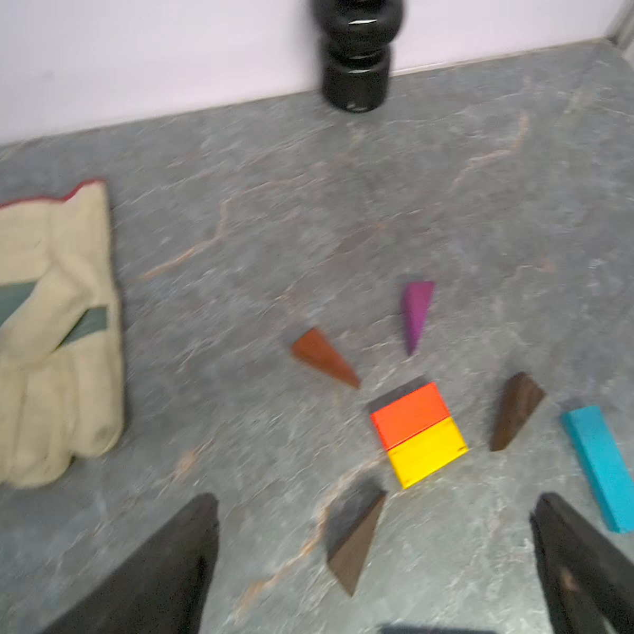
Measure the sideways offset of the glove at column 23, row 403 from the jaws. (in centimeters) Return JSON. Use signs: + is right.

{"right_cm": -26.4}

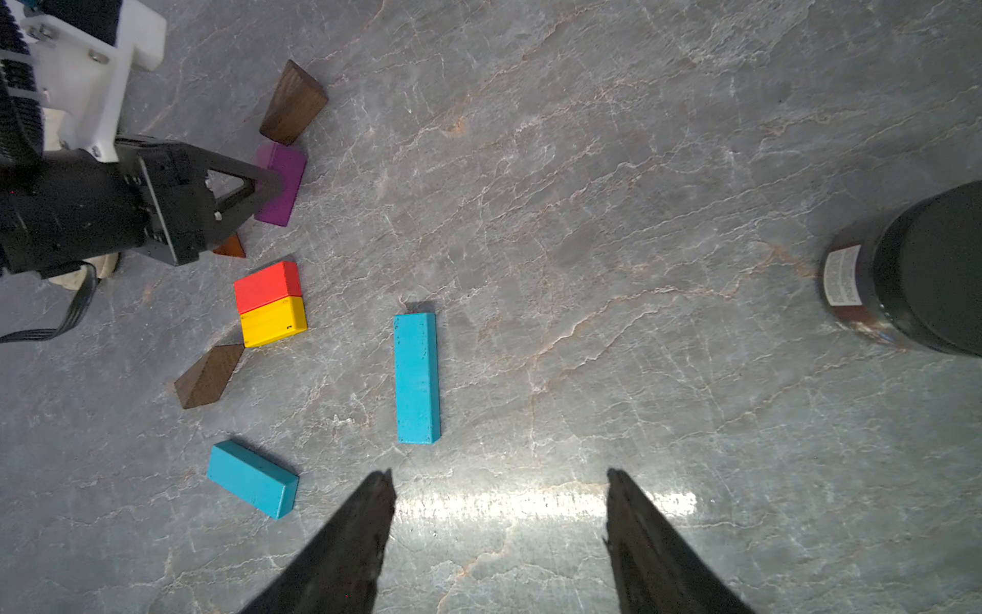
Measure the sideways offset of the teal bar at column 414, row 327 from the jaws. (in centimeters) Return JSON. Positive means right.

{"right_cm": -5.9}

